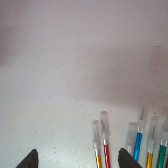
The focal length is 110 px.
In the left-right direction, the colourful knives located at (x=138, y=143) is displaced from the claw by 10 cm to the right.
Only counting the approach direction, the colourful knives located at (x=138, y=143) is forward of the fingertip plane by 7 cm.
